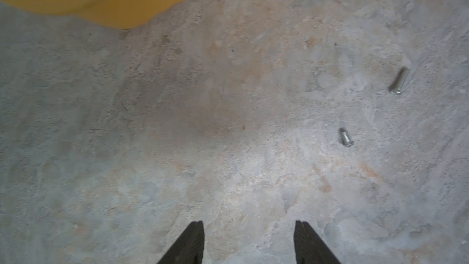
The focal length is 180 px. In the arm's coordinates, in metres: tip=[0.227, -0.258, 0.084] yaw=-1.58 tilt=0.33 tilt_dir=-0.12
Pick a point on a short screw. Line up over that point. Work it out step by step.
Short screw: at (346, 137)
Where the gripper would land: (248, 170)
Gap right in the image ~ 0.085 m
Gap up in the image ~ 0.029 m
Image right, in the arm's axes = (cos(yaw), sin(yaw)) = (cos(-1.58), sin(-1.58)) = (-0.009, -1.000)
Image up, in the arm's axes = (-sin(yaw), cos(yaw)) = (1.000, -0.009)
Move = gap right * image right + gap up * image up = 0.085 * (-0.009, -1.000) + 0.029 * (1.000, -0.009) = (0.028, -0.085) m
Goal = tip + move = (0.227, -0.258) + (0.028, -0.085) = (0.255, -0.343) m
Length of the move = sqrt(0.028**2 + (-0.085)**2) = 0.089 m
Already lined up (within 0.02 m)? 0.089 >= 0.02, so no
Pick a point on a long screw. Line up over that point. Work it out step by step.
Long screw: at (399, 80)
Where the gripper would land: (248, 170)
Gap right in the image ~ 0.126 m
Gap up in the image ~ 0.074 m
Image right, in the arm's axes = (cos(yaw), sin(yaw)) = (cos(-1.58), sin(-1.58)) = (-0.009, -1.000)
Image up, in the arm's axes = (-sin(yaw), cos(yaw)) = (1.000, -0.009)
Move = gap right * image right + gap up * image up = 0.126 * (-0.009, -1.000) + 0.074 * (1.000, -0.009) = (0.073, -0.127) m
Goal = tip + move = (0.227, -0.258) + (0.073, -0.127) = (0.300, -0.385) m
Length of the move = sqrt(0.073**2 + (-0.127)**2) = 0.146 m
Already lined up (within 0.02 m)? 0.146 >= 0.02, so no
